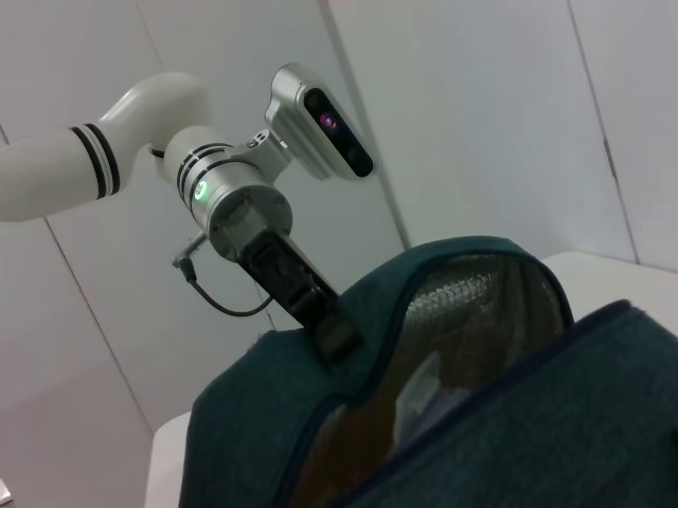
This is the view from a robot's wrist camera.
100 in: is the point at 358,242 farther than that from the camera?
no
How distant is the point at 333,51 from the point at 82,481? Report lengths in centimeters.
around 122.3 cm
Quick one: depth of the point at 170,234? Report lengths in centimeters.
around 151.2 cm
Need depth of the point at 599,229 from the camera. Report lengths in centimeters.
around 78.9 cm
